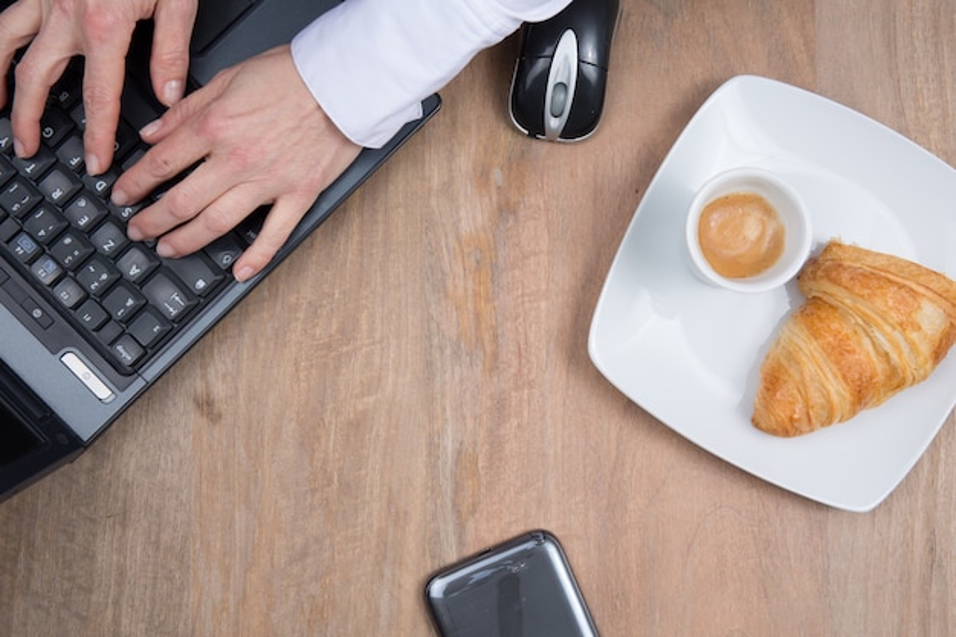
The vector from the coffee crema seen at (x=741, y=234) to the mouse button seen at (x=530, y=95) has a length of 5.6 in.
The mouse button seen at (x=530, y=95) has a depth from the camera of 31.2 in.
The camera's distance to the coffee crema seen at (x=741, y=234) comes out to 31.5 in.
